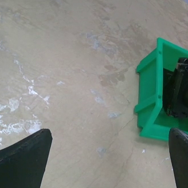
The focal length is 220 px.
How far is the green bin at 156,95 from the end effector fingertips (centimeters)? Reply in plain English.
The green bin at 156,95 lies roughly 23.3 cm from the fingertips.
